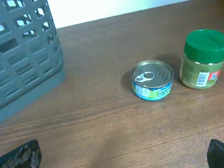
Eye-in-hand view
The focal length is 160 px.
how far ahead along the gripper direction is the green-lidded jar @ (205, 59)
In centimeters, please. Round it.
About 17 centimeters along the axis.

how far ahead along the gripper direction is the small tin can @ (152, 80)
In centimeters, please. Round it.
About 19 centimeters along the axis.

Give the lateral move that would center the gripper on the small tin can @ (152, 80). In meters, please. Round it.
From here, 0.05 meters to the right.

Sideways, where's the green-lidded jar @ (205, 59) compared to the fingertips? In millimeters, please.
Close to 122 millimeters to the right.

